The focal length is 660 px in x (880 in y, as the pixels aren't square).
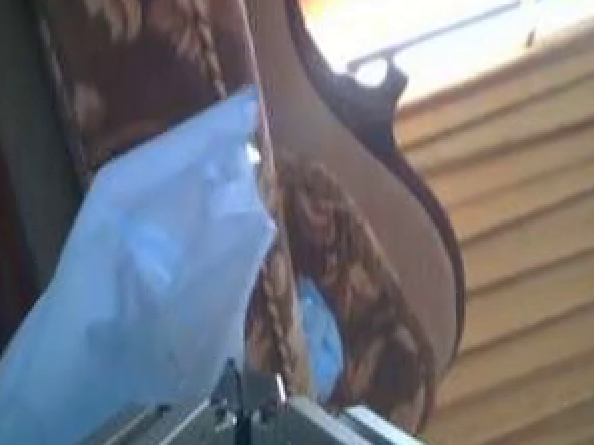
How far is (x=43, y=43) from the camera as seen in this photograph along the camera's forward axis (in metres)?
0.645

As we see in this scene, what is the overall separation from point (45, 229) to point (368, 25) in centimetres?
164.2

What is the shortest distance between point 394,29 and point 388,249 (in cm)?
64.5

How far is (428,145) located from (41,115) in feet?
6.088

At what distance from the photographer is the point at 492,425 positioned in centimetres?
287.0

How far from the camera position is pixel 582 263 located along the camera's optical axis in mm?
2754

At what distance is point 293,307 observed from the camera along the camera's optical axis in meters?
0.852

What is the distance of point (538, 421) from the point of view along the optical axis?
2924mm

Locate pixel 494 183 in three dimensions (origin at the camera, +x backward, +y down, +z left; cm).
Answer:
(-254.0, -11.4, -71.6)

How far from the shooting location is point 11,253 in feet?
2.465

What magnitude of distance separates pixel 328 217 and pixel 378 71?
47.7 centimetres

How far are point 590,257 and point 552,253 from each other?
17.0 cm

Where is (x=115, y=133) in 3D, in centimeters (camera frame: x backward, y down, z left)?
(-66.5, -7.0, 19.1)

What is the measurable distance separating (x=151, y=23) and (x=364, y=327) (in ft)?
3.627

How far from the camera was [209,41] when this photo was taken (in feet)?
2.253

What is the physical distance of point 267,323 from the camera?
0.800 m

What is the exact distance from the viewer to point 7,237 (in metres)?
0.746

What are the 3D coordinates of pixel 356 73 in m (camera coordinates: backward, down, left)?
(-1.838, -0.313, -0.157)
